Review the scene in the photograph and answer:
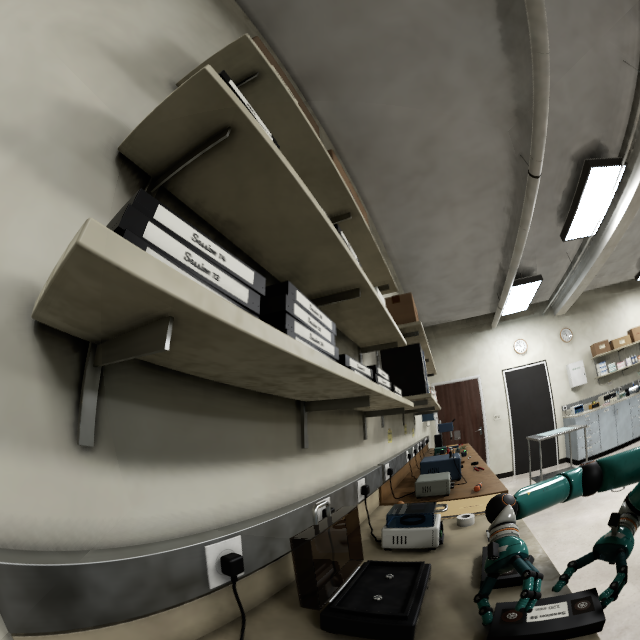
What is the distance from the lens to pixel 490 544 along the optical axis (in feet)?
1.007

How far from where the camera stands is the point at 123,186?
33.8 centimetres

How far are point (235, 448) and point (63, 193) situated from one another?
0.516 meters

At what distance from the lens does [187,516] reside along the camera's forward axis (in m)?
0.328

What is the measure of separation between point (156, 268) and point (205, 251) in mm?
93

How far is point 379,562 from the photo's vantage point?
0.448 m

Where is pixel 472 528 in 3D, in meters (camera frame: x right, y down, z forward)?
(0.498, 0.682, 0.635)

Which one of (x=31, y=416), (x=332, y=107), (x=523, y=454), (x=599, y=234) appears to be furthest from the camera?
(x=523, y=454)

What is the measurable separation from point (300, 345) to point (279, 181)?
11.26 inches

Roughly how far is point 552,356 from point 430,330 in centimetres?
268.0

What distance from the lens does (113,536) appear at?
0.689 ft

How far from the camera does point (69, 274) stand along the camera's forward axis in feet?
0.439

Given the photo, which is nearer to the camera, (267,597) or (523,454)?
(267,597)

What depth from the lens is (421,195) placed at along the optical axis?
2.347 m

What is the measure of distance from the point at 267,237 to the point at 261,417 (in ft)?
1.263

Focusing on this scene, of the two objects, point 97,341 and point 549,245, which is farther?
point 549,245

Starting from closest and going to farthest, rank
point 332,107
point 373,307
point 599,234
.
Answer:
point 373,307, point 332,107, point 599,234

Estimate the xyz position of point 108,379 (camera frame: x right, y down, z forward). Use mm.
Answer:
(-277, 78, 287)

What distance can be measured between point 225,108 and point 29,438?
479 mm

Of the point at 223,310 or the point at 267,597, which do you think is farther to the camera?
the point at 267,597

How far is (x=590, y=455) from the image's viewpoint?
8.840ft

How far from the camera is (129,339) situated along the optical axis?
0.227 m

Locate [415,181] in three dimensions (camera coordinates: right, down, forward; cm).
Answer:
(85.7, -124.3, 219.3)
